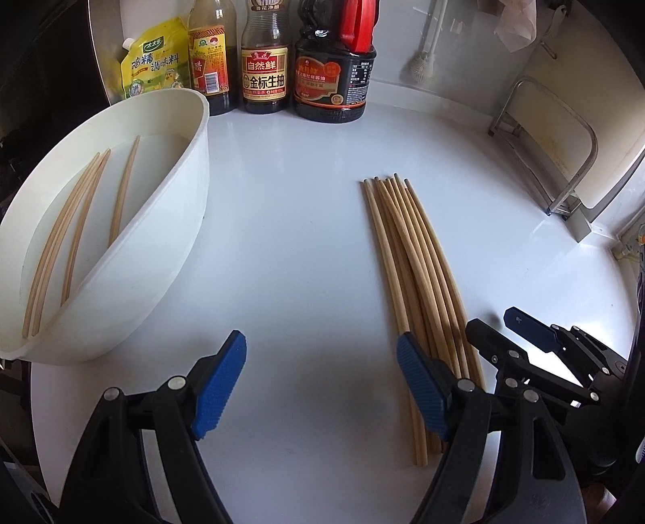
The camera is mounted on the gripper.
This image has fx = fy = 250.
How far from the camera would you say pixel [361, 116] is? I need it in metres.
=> 0.300 metres
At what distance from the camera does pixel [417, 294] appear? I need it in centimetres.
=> 17.0 centimetres
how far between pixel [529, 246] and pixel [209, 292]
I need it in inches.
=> 13.2 inches
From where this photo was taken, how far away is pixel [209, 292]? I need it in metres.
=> 0.159 metres
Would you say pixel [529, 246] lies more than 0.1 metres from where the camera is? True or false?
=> True
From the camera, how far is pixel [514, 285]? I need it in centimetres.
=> 18.8 centimetres
